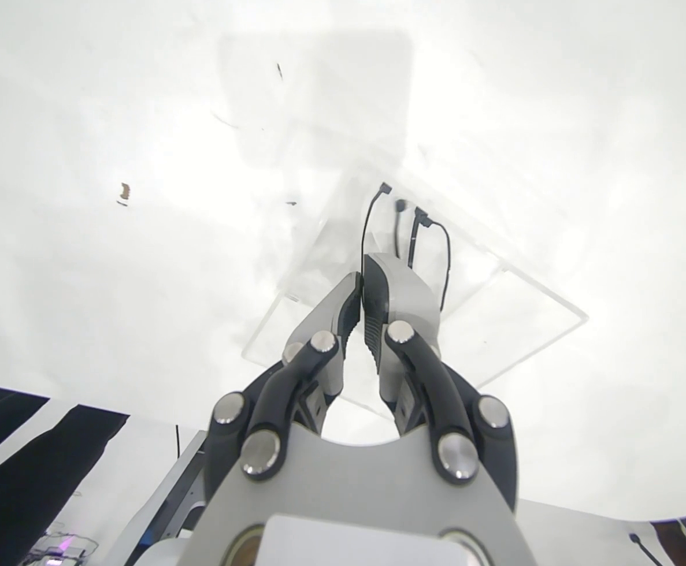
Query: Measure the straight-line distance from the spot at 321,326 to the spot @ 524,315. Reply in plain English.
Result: roughly 4.4 inches
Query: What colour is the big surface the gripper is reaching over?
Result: White
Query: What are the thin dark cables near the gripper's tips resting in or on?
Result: They are in or on a clear, see-through container with a rectangular outline.
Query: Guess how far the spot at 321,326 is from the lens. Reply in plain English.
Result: 3.8 inches, roughly.
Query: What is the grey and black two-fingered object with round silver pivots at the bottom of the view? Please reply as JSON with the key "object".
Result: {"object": "robot gripper"}
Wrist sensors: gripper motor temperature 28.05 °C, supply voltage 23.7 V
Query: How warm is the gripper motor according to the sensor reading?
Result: The gripper motor temperature reads 28.05 °C.
